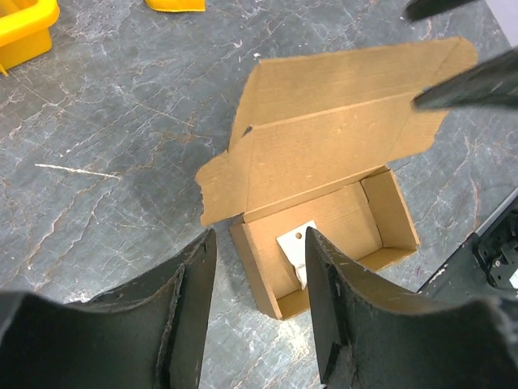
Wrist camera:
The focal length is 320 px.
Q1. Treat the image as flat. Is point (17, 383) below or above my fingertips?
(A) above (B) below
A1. B

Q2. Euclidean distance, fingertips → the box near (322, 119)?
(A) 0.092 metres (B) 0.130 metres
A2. B

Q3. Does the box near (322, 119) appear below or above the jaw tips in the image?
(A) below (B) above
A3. B

